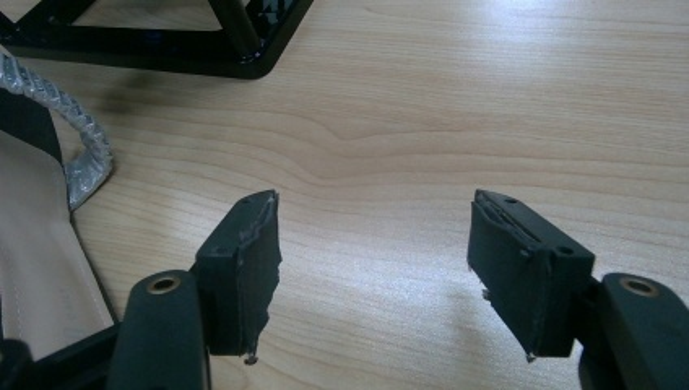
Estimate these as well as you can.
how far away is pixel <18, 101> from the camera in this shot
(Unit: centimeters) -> 20
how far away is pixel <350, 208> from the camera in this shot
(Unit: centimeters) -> 17
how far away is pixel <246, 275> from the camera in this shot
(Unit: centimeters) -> 7
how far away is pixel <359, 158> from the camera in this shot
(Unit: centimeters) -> 18
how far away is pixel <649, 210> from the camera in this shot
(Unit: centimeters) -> 14
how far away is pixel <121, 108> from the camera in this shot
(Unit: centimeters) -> 24
